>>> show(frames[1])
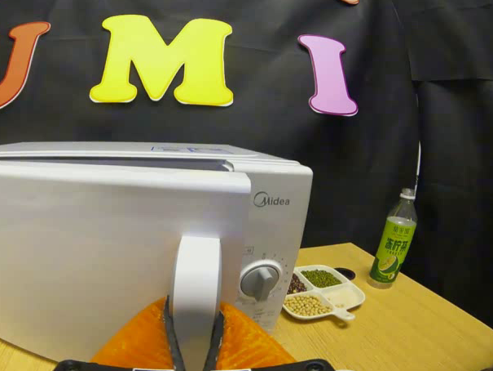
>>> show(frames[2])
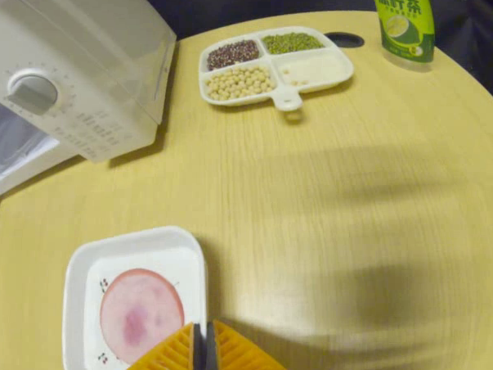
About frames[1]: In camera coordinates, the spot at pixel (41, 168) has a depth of 107 mm.
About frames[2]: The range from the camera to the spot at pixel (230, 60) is 277 mm.
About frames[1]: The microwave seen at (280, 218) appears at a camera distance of 207 mm.
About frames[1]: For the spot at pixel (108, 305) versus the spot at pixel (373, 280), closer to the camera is the spot at pixel (108, 305).
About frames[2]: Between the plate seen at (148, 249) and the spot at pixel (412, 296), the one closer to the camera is the spot at pixel (412, 296).
